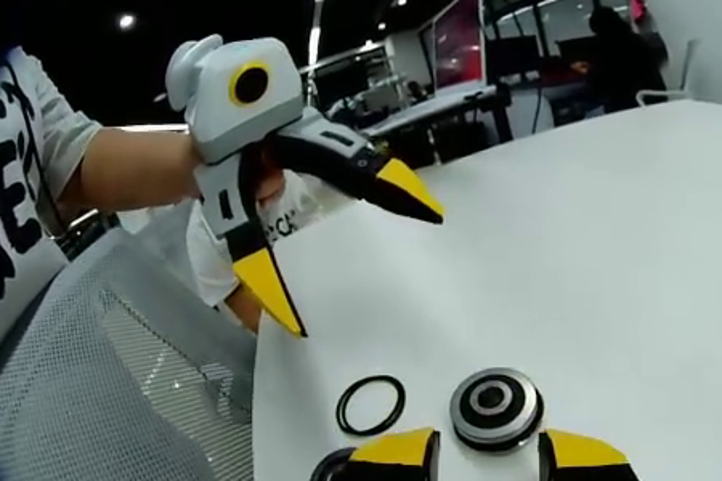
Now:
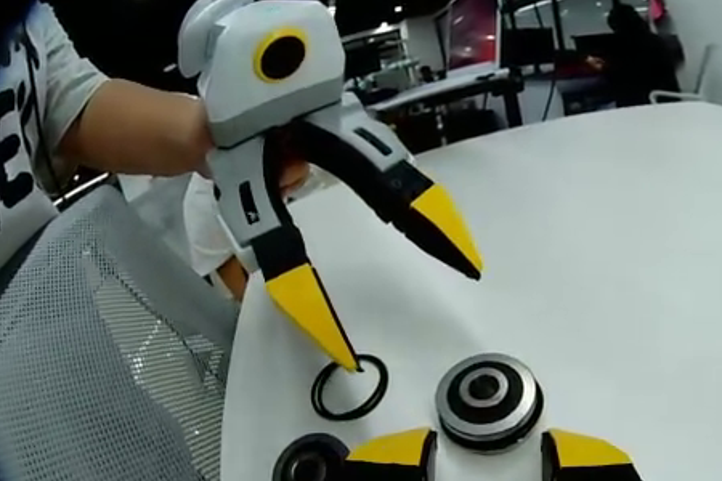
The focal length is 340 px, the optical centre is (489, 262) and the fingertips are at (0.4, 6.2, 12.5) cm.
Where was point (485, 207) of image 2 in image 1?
[477, 224]
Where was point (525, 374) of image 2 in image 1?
[526, 384]
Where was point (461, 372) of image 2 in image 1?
[470, 385]
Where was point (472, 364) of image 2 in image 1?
[480, 378]
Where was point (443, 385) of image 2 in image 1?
[456, 397]
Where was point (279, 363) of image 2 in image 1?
[303, 385]
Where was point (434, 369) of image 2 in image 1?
[446, 385]
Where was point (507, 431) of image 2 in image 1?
[512, 434]
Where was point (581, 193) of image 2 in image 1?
[572, 206]
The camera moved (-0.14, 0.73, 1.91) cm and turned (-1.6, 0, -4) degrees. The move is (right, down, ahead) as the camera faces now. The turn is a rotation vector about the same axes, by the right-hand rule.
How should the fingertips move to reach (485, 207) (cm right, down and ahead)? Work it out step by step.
Match in image 1: (477, 224)
Lens distortion: small
Corrected for the turn = (477, 224) rotated by (1.6, 0, 4) degrees = (480, 214)
Disparity in y = 214 − 207 = 7 px, too small to triangulate
Estimated depth ≈ 31.9 cm
Right of the camera = (x − centre x) × depth / focal length = (485 − 489) × 31.9 / 340 = -0.4 cm
Down from the camera = (y − centre y) × depth / focal length = (207 − 262) × 31.9 / 340 = -5.2 cm
From the fingertips = (right, down, depth) − fingertips = (-0.4, -5.2, 31.9) − (0.4, 6.2, 12.5) = (-0.8, -11.4, 19.4) cm
If I closed now, would that point be between the fingertips? no
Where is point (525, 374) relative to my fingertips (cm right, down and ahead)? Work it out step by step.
Match in image 1: (526, 384)
Lens distortion: small
Corrected for the turn = (526, 384) rotated by (1.6, 0, 4) degrees = (517, 376)
Disparity in x = 517 − 525 = -8 px, too small to triangulate
Estimated depth ≈ 13.2 cm
Right of the camera ≈ 1.4 cm
Down from the camera ≈ 4.5 cm
From the fingertips = (right, down, depth) − fingertips = (1.4, 4.5, 13.2) − (0.4, 6.2, 12.5) = (1.0, -1.7, 0.7) cm
If I closed now, would that point be between the fingertips? maybe
